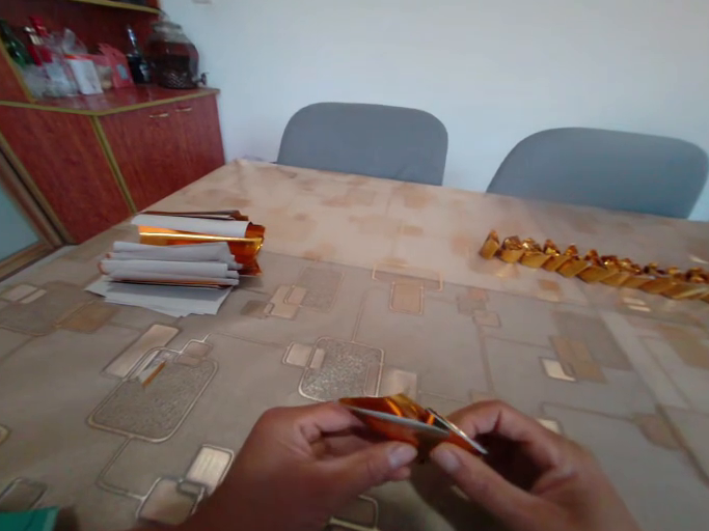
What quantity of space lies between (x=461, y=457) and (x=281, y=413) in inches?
3.99

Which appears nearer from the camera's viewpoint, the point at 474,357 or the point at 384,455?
the point at 384,455

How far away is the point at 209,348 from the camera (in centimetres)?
29.6

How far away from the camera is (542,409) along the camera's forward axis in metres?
0.297

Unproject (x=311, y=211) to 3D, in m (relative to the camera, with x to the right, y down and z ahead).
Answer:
(-0.076, -0.124, 0.550)

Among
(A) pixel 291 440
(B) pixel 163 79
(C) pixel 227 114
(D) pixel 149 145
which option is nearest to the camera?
(A) pixel 291 440

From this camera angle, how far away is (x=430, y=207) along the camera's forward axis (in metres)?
0.633

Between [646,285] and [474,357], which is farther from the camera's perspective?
[646,285]

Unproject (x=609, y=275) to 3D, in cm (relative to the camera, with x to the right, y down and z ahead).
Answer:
(33.8, 1.7, 47.1)

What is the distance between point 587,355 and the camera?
35.8 cm

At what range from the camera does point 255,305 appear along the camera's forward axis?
0.348 meters

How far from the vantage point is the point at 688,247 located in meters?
0.617

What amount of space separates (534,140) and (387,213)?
1.344ft

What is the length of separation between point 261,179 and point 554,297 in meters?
0.557

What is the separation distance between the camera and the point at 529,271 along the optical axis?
481 millimetres

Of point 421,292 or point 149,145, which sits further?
point 149,145

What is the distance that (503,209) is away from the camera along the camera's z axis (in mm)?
655

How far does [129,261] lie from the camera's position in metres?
0.308

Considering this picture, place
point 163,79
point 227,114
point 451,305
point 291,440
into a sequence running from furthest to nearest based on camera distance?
point 227,114
point 163,79
point 451,305
point 291,440

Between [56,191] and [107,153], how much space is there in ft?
1.280

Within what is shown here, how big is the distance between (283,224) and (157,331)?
0.896 ft

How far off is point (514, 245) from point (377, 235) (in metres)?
0.197

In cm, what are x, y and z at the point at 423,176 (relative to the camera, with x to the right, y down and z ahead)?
(16.6, -29.0, 80.6)
